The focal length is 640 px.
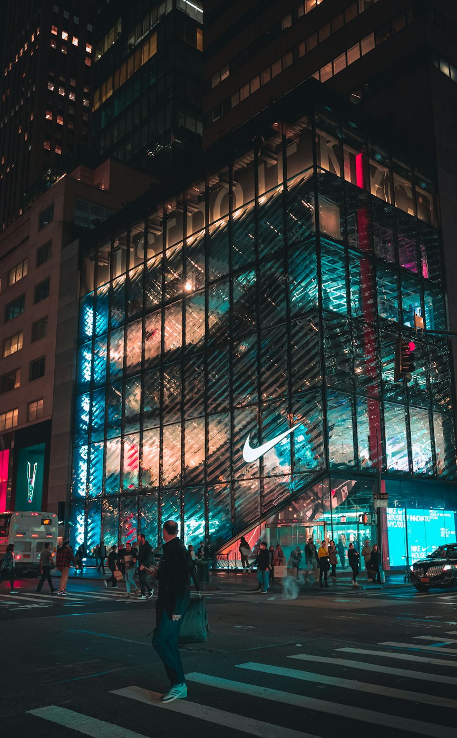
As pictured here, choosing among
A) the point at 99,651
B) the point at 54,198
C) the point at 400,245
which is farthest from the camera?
the point at 54,198

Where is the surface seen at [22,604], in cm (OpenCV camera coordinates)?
(-583, 668, 1779)

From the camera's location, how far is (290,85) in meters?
51.8

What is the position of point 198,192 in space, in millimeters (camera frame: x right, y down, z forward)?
(-2057, -12122, 44006)

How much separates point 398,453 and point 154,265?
22392 millimetres

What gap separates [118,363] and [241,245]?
14444mm

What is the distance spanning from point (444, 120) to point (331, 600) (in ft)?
119

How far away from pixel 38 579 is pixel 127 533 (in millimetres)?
9752

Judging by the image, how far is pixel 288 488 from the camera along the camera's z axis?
33.0 m

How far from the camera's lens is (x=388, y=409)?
35.5 metres

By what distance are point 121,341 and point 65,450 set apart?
33.3ft

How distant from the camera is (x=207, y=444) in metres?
38.7

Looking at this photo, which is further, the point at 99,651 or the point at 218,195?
the point at 218,195

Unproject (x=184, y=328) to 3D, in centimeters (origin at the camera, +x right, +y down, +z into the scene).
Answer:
(-294, -268, 4235)

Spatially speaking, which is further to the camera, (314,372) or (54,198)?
(54,198)

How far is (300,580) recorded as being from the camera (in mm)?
28025

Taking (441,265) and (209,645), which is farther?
(441,265)

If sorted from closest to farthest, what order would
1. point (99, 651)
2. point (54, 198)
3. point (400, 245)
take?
point (99, 651), point (400, 245), point (54, 198)

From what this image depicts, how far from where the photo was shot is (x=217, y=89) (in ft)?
195

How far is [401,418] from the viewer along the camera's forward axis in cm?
3596

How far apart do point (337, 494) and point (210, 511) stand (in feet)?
29.4

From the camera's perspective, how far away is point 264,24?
183 feet

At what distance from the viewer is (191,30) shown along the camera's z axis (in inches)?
2850
